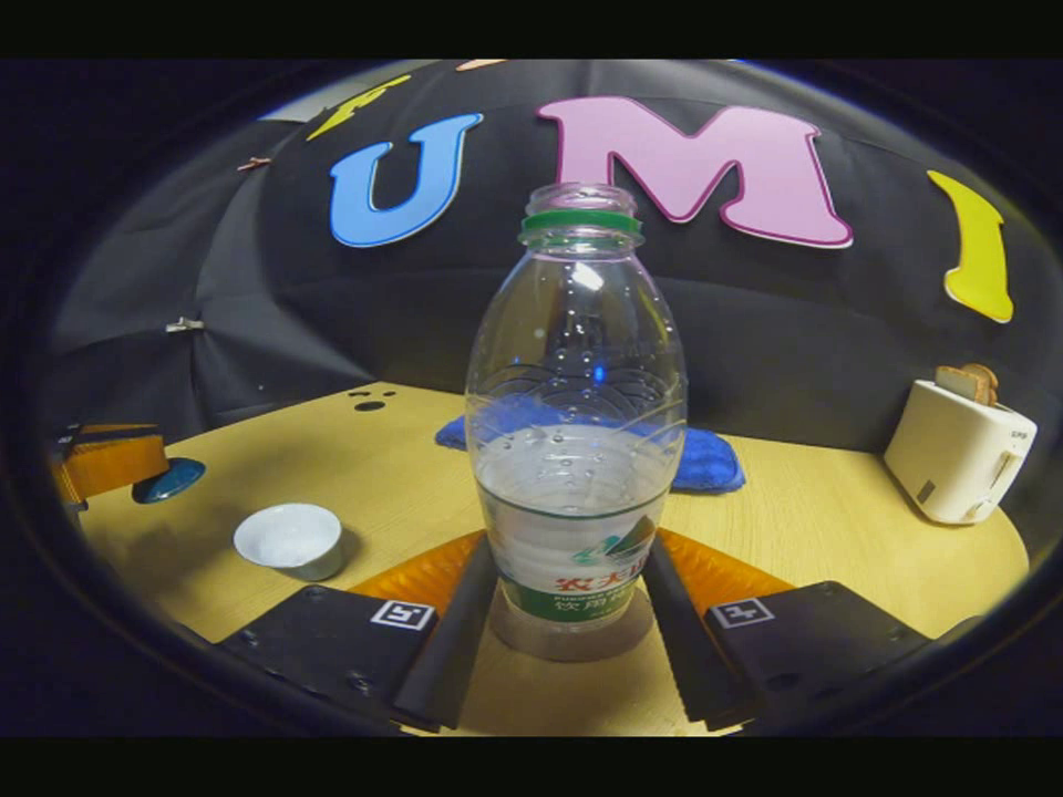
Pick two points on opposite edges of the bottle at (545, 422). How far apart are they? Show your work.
Physical span ≈ 6.3 cm
Edges: (465, 422), (685, 422)
Span in pixels = 685 − 465 = 220 px
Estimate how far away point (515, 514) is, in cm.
10.3
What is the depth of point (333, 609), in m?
0.07
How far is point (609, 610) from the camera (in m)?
0.13
